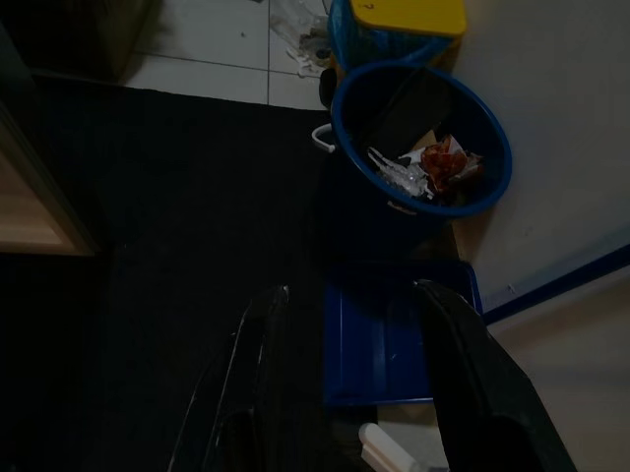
The range offset of the spot at (197,38) beyond the spot at (169,253) is 28 cm.
The image puts the spot at (183,49) at a depth of 107 cm.
Comparing the spot at (42,248) with the spot at (289,202), the object at greater depth is the spot at (289,202).
The image puts the spot at (437,130) at a depth of 79 cm.
By my estimate, the spot at (174,62) is 105 cm from the camera.
The Euclidean distance from the spot at (174,62) to the spot at (289,202) measures 50 cm.
